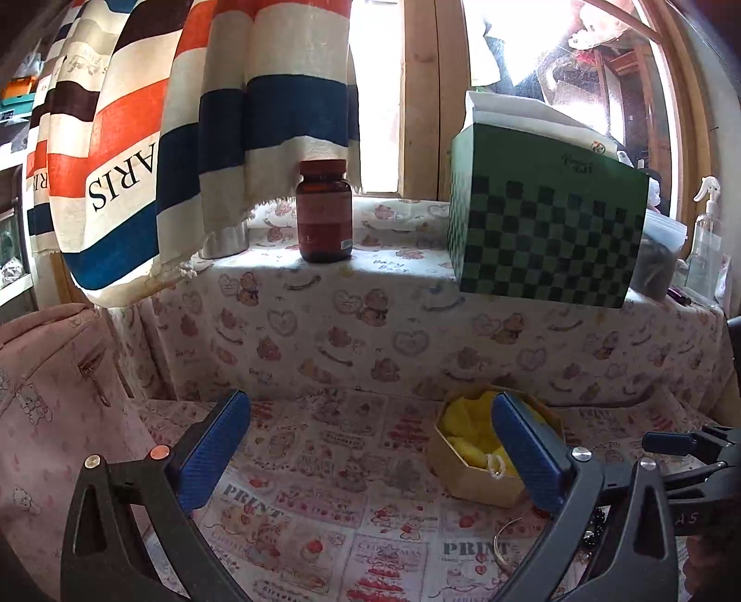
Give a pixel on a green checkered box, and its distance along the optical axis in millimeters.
(x=547, y=222), 178 millimetres

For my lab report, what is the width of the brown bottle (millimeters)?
Probably around 54 millimetres.

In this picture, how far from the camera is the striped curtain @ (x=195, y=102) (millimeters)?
Maybe 149 millimetres.

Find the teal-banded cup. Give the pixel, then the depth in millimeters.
I don't see any teal-banded cup in this image.

